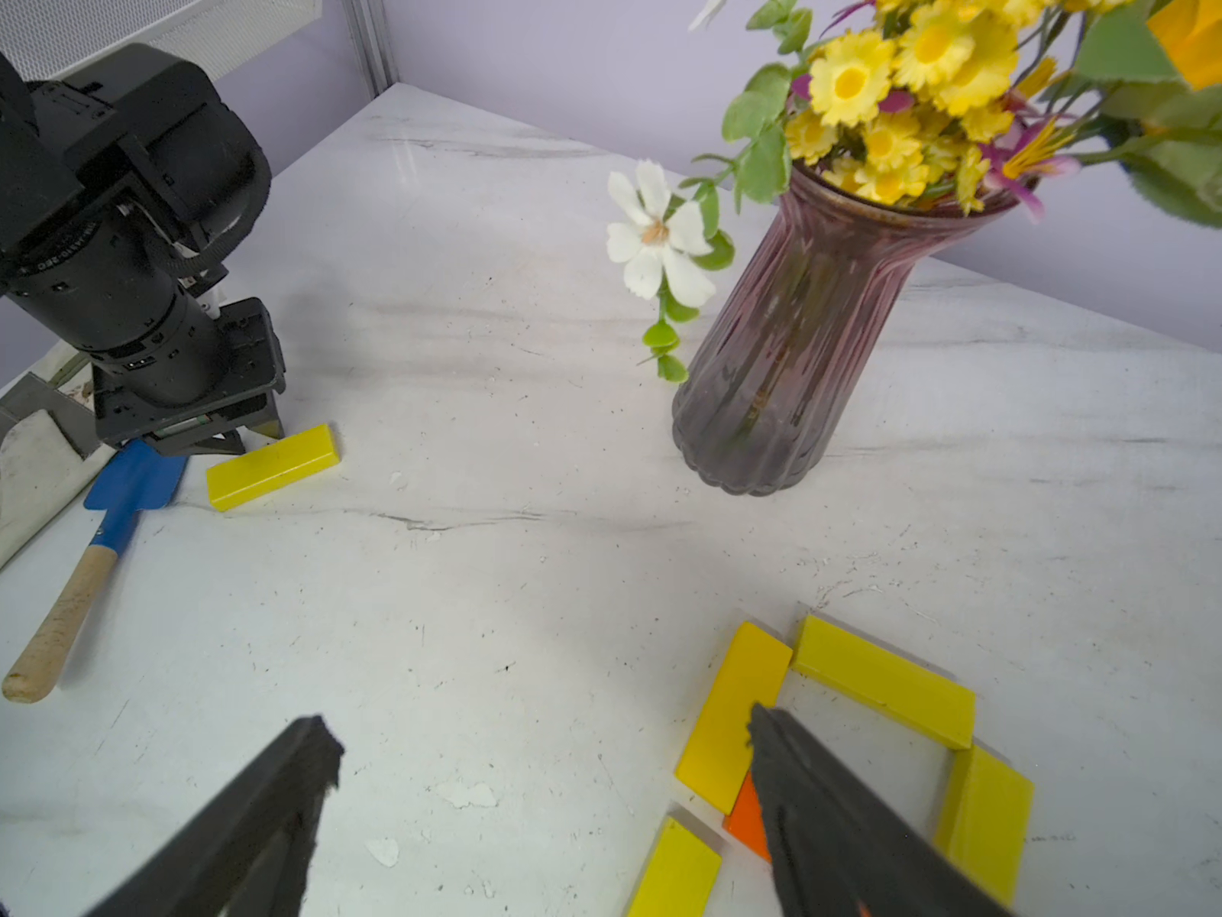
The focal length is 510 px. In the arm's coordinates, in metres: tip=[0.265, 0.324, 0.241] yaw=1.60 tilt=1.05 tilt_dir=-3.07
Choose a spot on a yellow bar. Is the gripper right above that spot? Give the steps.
Yellow bar: pixel (683, 867)
Spot straight below the gripper: (561, 792)
Offset right in the picture ≈ 0.061 m
Offset up in the picture ≈ -0.030 m
Picture right, in the arm's axes = (cos(yaw), sin(yaw)) = (cos(1.60), sin(1.60)) = (-0.029, 1.000)
Picture up, in the arm's axes = (-sin(yaw), cos(yaw)) = (-1.000, -0.029)
Move = offset right × picture right + offset up × picture up = 0.061 × (-0.029, 1.000) + (-0.030) × (-1.000, -0.029) = (0.028, 0.062) m
Goal = tip + move = (0.265, 0.324) + (0.028, 0.062) = (0.293, 0.386) m
Distance to move = √(0.028² + 0.062²) = 0.068 m
Lined up (within 0.02 m)? 0.068 ≥ 0.02, so no
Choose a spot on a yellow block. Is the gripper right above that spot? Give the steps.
Yellow block: pixel (713, 766)
Spot straight below the gripper: (561, 792)
Offset right in the picture ≈ 0.081 m
Offset up in the picture ≈ 0.012 m
Picture right, in the arm's axes = (cos(yaw), sin(yaw)) = (cos(1.60), sin(1.60)) = (-0.029, 1.000)
Picture up, in the arm's axes = (-sin(yaw), cos(yaw)) = (-1.000, -0.029)
Move = offset right × picture right + offset up × picture up = 0.081 × (-0.029, 1.000) + 0.012 × (-1.000, -0.029) = (-0.014, 0.081) m
Goal = tip + move = (0.265, 0.324) + (-0.014, 0.081) = (0.251, 0.405) m
Distance to move = √((-0.014)² + 0.081²) = 0.082 m
Lined up (within 0.02 m)? 0.082 ≥ 0.02, so no
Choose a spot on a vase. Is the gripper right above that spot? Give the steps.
Vase: pixel (780, 361)
Spot straight below the gripper: (561, 792)
Offset right in the picture ≈ 0.125 m
Offset up in the picture ≈ 0.185 m
Picture right, in the arm's axes = (cos(yaw), sin(yaw)) = (cos(1.60), sin(1.60)) = (-0.029, 1.000)
Picture up, in the arm's axes = (-sin(yaw), cos(yaw)) = (-1.000, -0.029)
Move = offset right × picture right + offset up × picture up = 0.125 × (-0.029, 1.000) + 0.185 × (-1.000, -0.029) = (-0.189, 0.120) m
Goal = tip + move = (0.265, 0.324) + (-0.189, 0.120) = (0.076, 0.444) m
Distance to move = √((-0.189)² + 0.120²) = 0.224 m
Lined up (within 0.02 m)? 0.224 ≥ 0.02, so no
